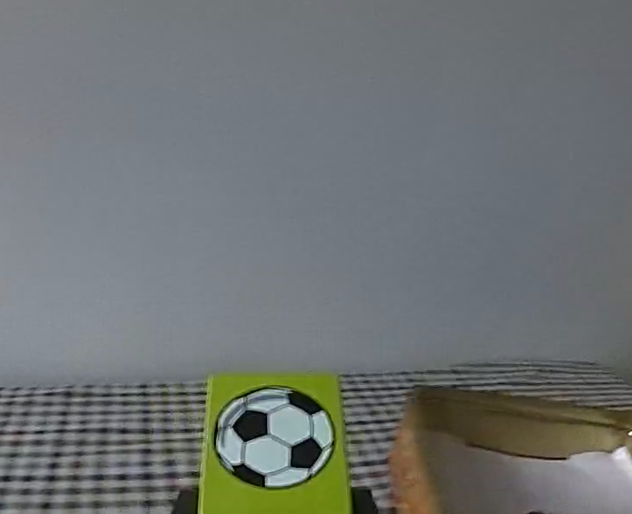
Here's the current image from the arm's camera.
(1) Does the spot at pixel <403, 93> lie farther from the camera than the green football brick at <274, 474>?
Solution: Yep.
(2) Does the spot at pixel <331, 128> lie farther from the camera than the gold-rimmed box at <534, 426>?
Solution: Yep.
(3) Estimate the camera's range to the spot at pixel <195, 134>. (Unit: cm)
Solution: Approximately 34.2 cm.
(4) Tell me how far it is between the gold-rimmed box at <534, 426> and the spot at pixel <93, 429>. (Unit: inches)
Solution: Approximately 11.1 in.
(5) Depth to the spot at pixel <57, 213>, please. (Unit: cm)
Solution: Approximately 32.0 cm.
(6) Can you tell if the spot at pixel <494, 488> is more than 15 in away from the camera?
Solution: Nope.
